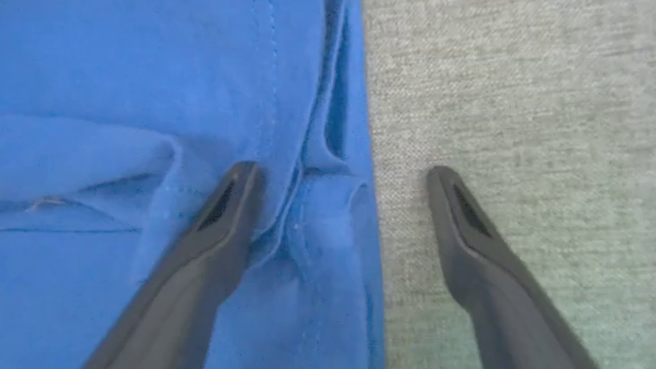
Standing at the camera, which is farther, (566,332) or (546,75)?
(546,75)

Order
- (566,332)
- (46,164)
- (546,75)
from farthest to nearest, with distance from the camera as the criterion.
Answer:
(46,164) → (546,75) → (566,332)

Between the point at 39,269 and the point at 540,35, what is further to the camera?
the point at 39,269

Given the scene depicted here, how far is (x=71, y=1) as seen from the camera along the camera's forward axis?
0.112m

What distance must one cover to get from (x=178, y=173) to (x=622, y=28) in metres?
0.105

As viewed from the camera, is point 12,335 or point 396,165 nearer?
point 396,165

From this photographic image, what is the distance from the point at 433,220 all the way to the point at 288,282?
0.118 feet

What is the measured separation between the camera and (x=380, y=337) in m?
0.099

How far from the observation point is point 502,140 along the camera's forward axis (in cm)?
9.5

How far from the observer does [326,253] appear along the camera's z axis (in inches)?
3.74

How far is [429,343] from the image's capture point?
0.101 m

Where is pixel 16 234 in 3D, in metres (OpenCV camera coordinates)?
(-0.089, 0.014, 0.122)

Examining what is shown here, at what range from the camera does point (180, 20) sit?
0.345 ft

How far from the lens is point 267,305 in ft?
0.339

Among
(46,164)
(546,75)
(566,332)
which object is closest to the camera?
(566,332)

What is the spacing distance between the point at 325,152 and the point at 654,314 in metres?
0.076

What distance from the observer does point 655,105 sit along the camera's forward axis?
87 mm

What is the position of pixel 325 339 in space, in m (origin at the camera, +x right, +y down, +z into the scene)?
(0.000, 0.034, 0.098)

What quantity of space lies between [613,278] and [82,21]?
145 millimetres

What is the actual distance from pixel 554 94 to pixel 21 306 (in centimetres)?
15.1

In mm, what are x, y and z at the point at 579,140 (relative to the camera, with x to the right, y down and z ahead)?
(54, -10, 91)

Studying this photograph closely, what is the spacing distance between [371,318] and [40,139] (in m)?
0.099

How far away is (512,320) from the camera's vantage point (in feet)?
0.229
